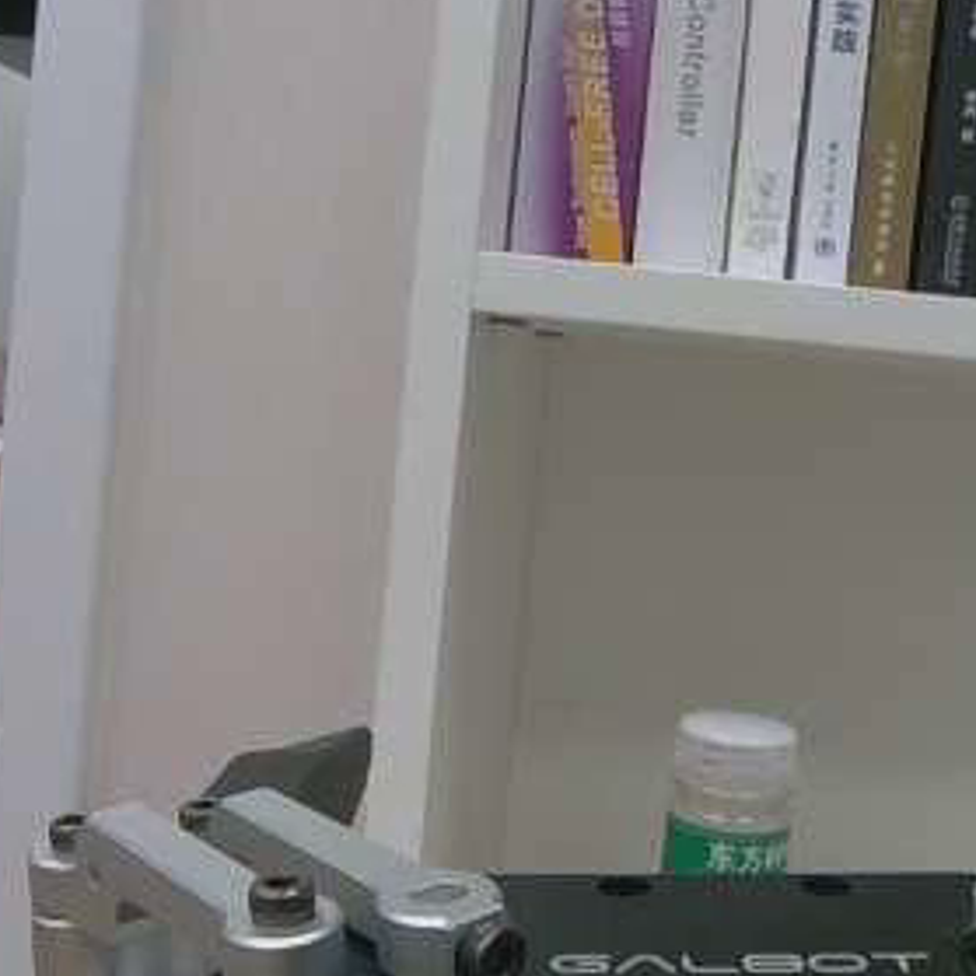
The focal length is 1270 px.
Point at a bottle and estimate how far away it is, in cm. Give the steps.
Location: (725, 823)
Opposite edges: (672, 789), (791, 801)
Apparent span = √((791 − 672)² + (801 − 789)²) = 120 px
True span ≈ 3.6 cm
Depth = focal length × true span ÷ apparent span = 1270 × 3.6 ÷ 120 = 38.1 cm
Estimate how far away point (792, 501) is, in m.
0.563
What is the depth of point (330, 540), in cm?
58.6
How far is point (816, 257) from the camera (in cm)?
39.9
